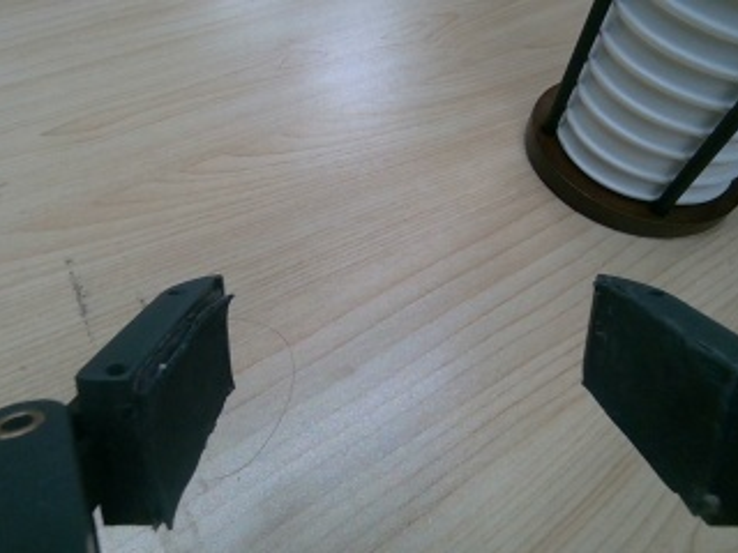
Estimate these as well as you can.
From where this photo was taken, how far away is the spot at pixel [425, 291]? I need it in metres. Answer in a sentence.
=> The camera is 0.206 m from the spot at pixel [425, 291].
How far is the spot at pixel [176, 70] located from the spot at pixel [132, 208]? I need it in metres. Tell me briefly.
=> 0.100 m
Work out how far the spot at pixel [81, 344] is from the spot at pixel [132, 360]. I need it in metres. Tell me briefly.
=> Approximately 0.133 m.
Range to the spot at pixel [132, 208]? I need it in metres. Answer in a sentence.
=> Its depth is about 0.215 m.
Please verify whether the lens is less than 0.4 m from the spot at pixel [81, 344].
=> Yes
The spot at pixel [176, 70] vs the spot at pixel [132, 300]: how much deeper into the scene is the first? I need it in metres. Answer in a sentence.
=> The spot at pixel [176, 70] sits 0.079 m further back.
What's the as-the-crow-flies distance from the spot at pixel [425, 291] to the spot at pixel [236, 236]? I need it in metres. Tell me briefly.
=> Looks like 0.083 m.
